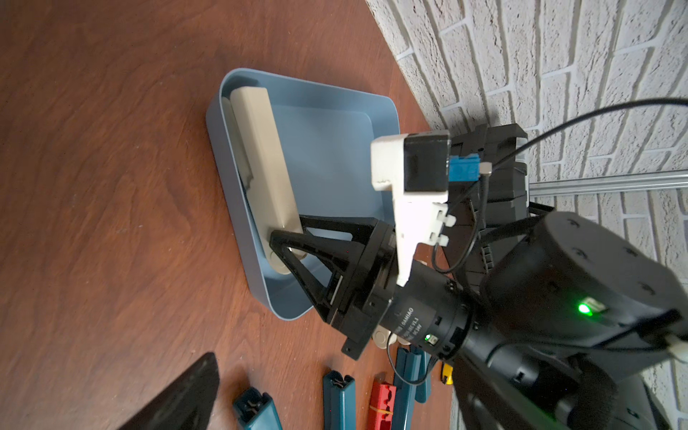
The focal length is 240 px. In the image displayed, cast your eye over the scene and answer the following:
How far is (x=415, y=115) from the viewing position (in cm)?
52.1

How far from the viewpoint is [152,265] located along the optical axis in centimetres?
16.8

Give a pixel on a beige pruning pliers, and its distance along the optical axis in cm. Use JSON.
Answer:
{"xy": [261, 159], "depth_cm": 18.9}

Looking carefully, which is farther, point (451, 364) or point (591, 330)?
point (451, 364)

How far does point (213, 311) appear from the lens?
0.650 feet

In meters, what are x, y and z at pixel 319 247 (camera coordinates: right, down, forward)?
(-0.015, 0.019, 0.184)

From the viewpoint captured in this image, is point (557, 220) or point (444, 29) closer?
point (557, 220)

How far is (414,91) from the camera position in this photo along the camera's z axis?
556mm

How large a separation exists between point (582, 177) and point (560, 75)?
16.52 inches

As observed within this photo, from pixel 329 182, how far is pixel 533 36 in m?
0.443

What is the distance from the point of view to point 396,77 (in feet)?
1.481

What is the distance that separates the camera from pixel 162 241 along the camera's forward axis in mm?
172

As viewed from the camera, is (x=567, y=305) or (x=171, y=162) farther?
(x=171, y=162)

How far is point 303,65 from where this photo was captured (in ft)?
0.897

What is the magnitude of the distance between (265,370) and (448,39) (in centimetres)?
56.7

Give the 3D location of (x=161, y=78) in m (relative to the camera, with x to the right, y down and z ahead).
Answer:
(-0.128, -0.095, 0.172)

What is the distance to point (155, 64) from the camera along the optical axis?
0.558 ft

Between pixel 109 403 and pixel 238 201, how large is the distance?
0.143 meters
